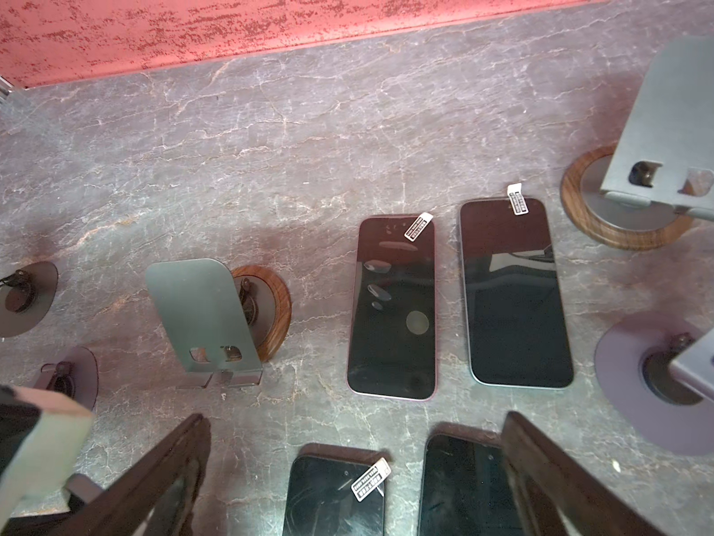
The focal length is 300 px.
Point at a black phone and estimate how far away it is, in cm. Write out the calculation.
Pixel: (323, 507)
Edges: (287, 495), (383, 495)
Size in pixels = 383 − 287 = 96 px
Real size ≈ 7.1 cm
Depth = focal length × real size / size in pixels = 300 × 7.1 / 96 = 22.2 cm
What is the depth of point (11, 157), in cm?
45.9
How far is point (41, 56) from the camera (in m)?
0.505
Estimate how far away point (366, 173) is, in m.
0.321
